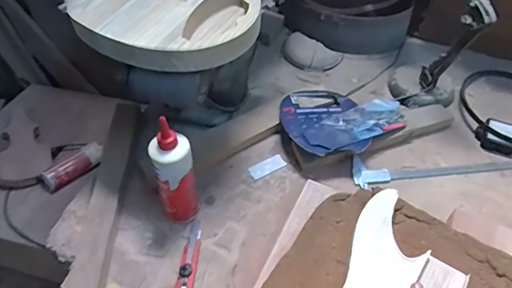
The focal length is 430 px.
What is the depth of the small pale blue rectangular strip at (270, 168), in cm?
88.2
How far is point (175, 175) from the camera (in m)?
0.69
